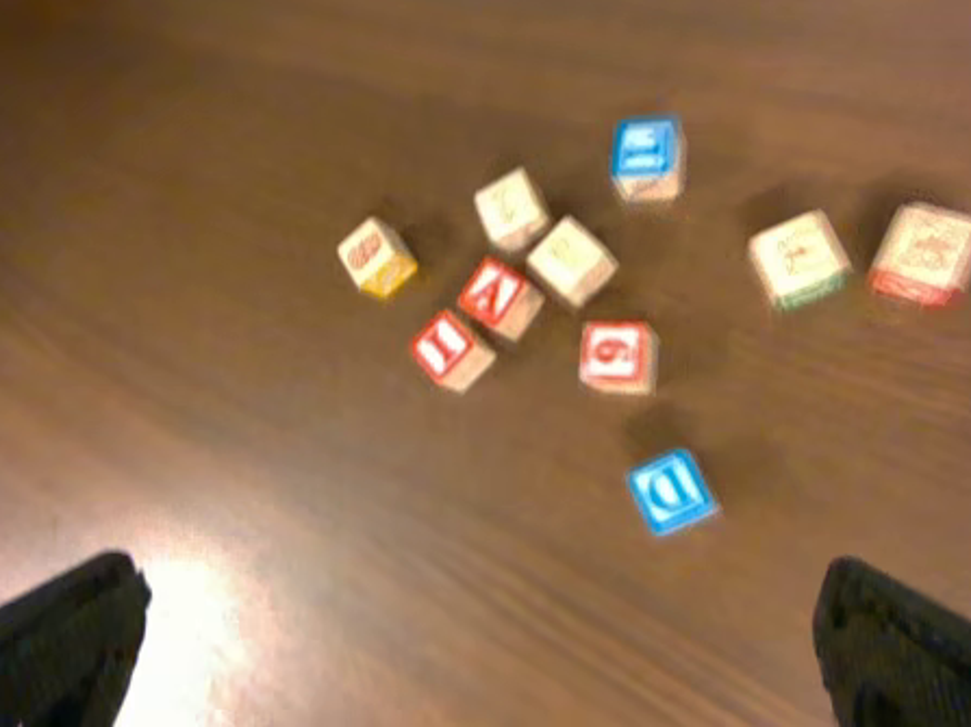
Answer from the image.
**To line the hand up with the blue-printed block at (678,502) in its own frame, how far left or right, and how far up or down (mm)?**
89 millimeters right, 127 millimeters down

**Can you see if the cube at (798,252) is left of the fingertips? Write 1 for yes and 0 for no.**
0

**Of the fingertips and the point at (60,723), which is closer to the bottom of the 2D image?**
the point at (60,723)

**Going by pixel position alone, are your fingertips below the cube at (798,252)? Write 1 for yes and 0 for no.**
1

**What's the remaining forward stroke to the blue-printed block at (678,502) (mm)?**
around 183 millimeters

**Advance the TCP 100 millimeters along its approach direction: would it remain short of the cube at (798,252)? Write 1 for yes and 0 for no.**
1

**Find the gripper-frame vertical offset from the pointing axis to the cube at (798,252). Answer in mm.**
28 millimeters down

